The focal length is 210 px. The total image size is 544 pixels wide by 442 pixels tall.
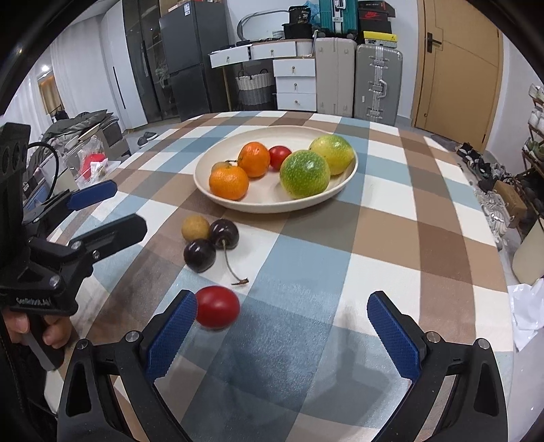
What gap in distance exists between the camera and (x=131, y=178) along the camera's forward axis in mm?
328

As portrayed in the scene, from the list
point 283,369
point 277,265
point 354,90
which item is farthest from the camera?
point 354,90

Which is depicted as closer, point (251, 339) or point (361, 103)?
point (251, 339)

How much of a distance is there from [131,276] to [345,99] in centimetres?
235.4

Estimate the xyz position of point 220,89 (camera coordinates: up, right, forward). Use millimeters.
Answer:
(1879, -802, 2130)

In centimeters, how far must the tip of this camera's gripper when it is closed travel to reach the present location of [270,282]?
4.3

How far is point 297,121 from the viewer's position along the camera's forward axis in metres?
0.427

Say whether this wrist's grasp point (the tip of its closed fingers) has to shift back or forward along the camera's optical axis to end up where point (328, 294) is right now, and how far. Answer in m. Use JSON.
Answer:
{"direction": "forward", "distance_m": 0.030}

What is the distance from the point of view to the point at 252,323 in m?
0.147

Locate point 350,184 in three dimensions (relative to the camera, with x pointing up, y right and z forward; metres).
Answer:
(0.066, 0.088, 0.254)

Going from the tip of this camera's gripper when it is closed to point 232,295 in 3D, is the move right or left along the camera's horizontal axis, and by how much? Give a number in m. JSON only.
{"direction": "left", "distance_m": 0.037}

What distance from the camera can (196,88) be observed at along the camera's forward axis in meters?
1.992

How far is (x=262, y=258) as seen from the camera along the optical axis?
186mm

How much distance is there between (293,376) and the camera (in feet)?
0.391

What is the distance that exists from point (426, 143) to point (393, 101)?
1842 mm

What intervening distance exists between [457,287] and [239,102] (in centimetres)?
284.4

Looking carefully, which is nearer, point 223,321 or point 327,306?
point 223,321

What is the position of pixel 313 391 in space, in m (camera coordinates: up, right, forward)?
(-0.105, 0.021, 0.110)

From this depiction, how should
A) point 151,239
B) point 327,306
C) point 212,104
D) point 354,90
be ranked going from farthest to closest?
point 212,104 > point 354,90 > point 151,239 > point 327,306

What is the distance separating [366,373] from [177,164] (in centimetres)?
40.0

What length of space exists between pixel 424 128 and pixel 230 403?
10.190ft

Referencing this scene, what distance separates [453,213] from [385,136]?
24.0 cm

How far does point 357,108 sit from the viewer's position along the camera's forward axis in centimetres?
180.5

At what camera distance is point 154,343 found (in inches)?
2.42

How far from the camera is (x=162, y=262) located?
7.45 inches

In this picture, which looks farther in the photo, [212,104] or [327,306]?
[212,104]

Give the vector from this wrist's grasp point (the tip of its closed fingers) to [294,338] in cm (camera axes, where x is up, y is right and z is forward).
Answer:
(-3.8, 0.8, 0.9)
